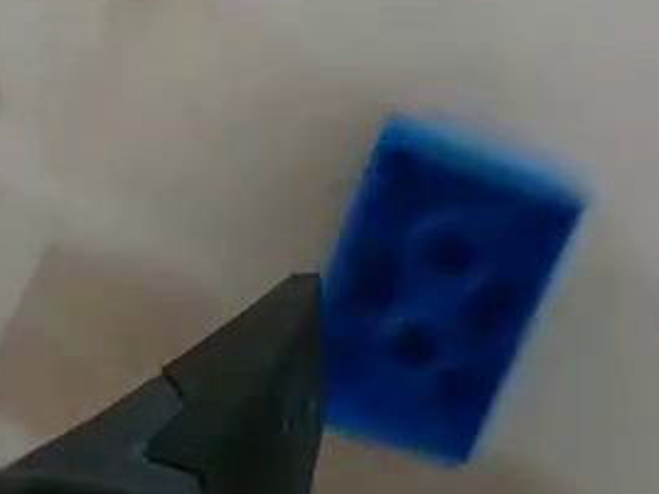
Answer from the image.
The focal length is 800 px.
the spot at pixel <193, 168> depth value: 5.3 inches.
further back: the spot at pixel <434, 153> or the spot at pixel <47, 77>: The spot at pixel <47, 77>.
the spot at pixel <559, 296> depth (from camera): 5.4 inches.
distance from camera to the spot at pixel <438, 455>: 4.8 inches.
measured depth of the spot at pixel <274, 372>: 3.1 inches.
